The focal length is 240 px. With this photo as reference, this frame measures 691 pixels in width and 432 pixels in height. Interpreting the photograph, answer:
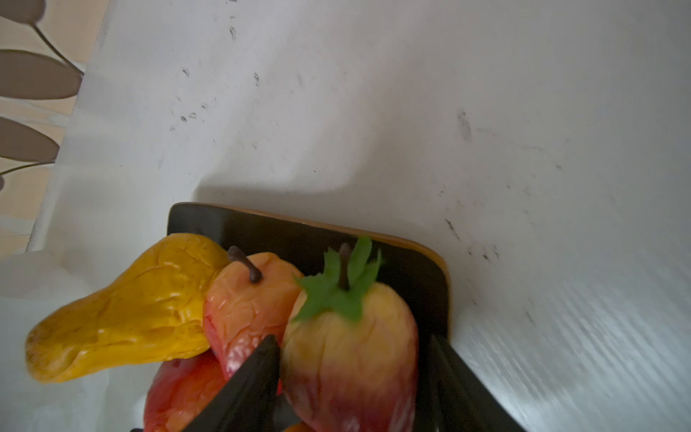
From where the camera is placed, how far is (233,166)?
0.180 meters

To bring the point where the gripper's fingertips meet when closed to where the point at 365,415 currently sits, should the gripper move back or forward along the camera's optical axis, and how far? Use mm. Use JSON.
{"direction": "back", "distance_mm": 21}

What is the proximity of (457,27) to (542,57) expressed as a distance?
1.48 inches

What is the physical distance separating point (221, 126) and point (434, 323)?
19.1 centimetres

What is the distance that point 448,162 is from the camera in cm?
11.2

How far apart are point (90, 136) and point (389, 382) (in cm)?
44.4

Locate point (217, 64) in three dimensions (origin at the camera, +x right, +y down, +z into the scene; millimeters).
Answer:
(-106, -107, 190)

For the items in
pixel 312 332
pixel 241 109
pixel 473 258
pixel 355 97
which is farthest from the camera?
pixel 241 109

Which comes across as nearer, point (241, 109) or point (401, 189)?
point (401, 189)

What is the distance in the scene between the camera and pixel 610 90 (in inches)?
3.45

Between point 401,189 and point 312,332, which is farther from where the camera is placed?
point 401,189

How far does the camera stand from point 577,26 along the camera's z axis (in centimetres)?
9.2

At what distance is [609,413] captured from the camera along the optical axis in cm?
8.8

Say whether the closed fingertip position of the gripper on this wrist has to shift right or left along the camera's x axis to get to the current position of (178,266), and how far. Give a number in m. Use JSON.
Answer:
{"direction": "left", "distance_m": 0.091}

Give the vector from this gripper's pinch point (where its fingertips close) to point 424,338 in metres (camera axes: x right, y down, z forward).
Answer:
(0.030, -0.002, 0.004)

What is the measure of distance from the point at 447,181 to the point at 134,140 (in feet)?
1.029

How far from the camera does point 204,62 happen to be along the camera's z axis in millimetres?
197

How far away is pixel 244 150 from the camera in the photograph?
0.174 m

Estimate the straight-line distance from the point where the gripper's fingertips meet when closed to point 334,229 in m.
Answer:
0.048

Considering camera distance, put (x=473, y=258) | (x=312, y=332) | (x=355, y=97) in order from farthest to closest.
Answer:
(x=355, y=97)
(x=473, y=258)
(x=312, y=332)

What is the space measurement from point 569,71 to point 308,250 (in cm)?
13.1

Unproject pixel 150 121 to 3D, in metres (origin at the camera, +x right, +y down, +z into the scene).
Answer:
(-0.201, -0.082, 0.239)

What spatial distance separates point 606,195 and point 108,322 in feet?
0.681

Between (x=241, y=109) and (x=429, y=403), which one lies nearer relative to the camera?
(x=429, y=403)

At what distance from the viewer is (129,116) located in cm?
26.0

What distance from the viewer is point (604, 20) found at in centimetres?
8.8

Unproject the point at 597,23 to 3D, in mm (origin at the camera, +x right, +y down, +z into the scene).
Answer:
(90, -65, 89)
